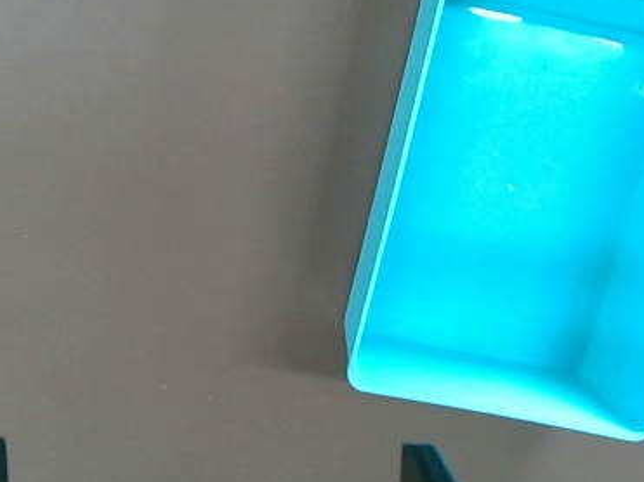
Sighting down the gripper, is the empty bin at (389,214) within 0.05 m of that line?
no
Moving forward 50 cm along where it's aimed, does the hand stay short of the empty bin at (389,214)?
no
